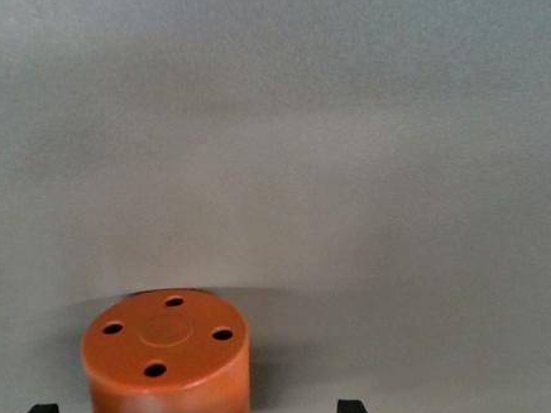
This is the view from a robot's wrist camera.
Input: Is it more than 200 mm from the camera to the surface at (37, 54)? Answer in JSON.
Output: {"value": false}
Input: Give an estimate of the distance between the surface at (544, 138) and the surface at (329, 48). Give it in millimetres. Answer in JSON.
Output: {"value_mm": 68}
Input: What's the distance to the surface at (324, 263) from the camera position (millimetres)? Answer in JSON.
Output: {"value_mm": 150}
